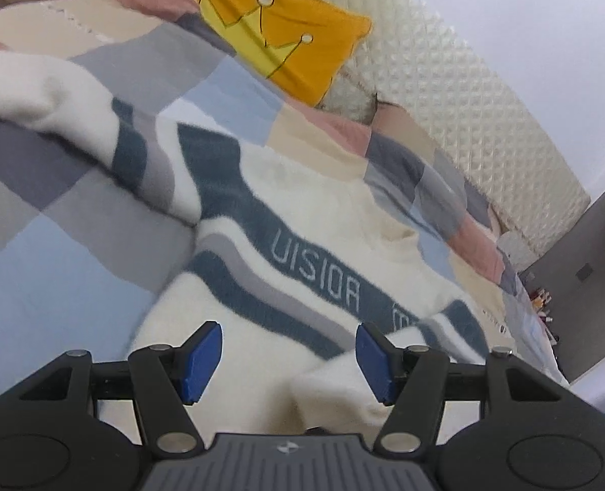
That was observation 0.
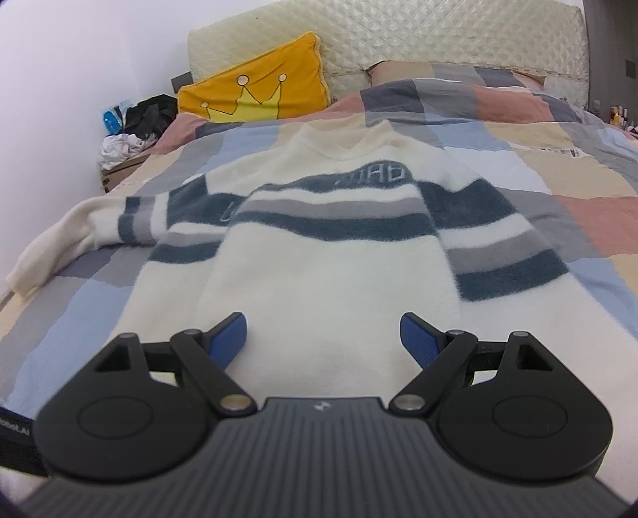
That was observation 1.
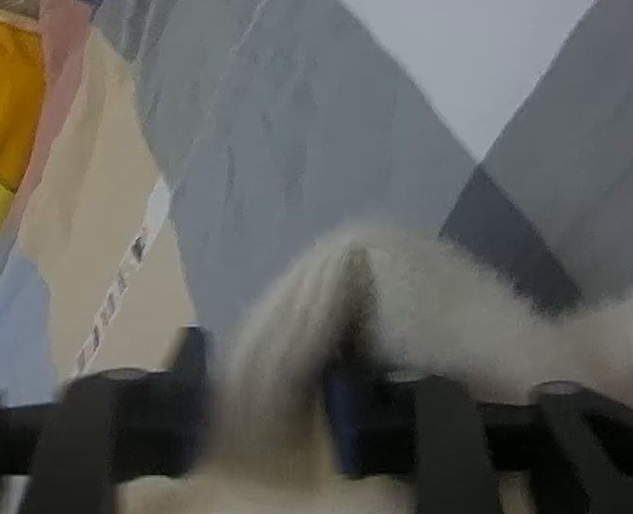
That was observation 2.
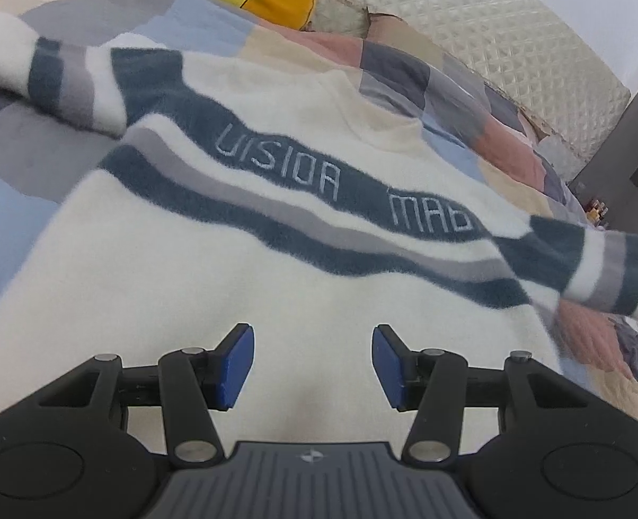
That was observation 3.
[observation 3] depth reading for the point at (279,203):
32.6 cm
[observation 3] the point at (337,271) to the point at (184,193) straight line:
12.9 cm
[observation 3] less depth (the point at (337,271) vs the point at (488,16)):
The point at (337,271)
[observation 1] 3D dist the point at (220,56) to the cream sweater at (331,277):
128.2 cm
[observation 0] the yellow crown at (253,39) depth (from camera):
90.5 cm
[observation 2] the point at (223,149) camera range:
37.2 cm
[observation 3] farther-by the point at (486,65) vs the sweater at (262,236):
79.5 cm
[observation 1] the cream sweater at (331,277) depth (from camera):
23.1 cm
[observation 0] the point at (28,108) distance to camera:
29.5 cm
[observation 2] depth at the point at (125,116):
51.9 cm
